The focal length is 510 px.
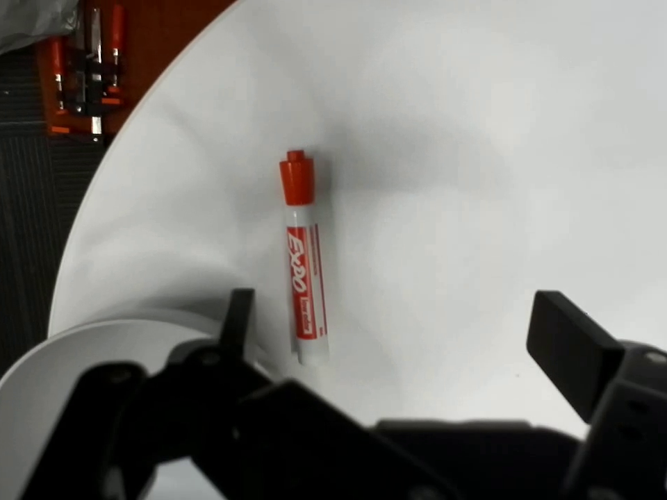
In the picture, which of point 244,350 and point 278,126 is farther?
point 278,126

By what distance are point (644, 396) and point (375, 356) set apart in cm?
21.3

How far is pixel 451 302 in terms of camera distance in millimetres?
299

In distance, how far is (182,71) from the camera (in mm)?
254

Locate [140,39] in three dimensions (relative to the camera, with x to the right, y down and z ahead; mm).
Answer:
(-349, -381, 900)

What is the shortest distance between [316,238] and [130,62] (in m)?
0.800

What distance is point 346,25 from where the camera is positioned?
0.258 meters

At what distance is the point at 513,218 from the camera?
0.945 ft

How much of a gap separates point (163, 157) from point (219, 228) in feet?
0.158

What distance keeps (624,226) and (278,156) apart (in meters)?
0.192

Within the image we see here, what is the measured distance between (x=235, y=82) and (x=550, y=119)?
0.165 m

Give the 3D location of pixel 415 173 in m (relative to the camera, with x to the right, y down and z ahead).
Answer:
(0.044, -0.041, 0.280)

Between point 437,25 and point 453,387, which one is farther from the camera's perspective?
point 453,387

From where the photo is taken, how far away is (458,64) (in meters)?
0.267

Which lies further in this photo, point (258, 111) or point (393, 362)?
point (393, 362)

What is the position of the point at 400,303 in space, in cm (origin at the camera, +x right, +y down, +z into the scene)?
(3.8, 3.1, 29.8)

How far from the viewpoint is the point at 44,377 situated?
24.1cm

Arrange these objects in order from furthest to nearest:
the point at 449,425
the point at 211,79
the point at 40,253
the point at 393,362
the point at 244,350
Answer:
the point at 40,253, the point at 393,362, the point at 211,79, the point at 244,350, the point at 449,425

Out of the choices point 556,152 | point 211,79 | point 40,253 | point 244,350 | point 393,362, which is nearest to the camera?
point 244,350

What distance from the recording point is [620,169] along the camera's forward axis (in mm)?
284

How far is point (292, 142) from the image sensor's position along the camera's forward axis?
0.271 metres

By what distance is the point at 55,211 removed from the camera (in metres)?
0.968

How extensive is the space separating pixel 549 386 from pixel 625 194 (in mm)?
118
